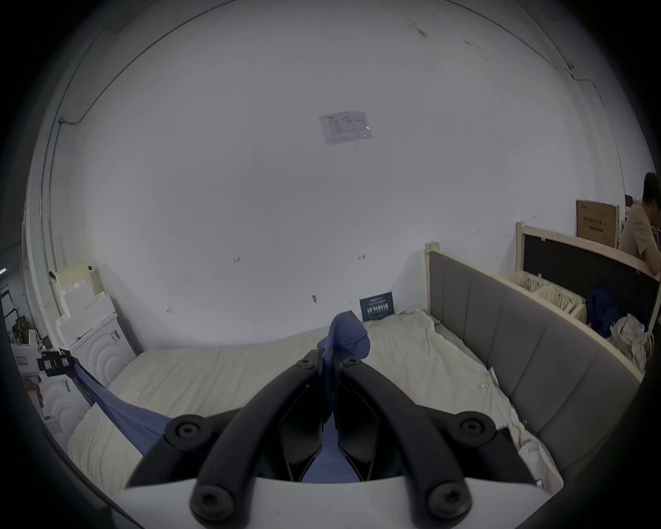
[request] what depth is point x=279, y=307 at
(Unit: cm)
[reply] 99.0 cm
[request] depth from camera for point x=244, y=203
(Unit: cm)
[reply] 85.1 cm
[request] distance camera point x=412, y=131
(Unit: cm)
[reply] 78.6 cm
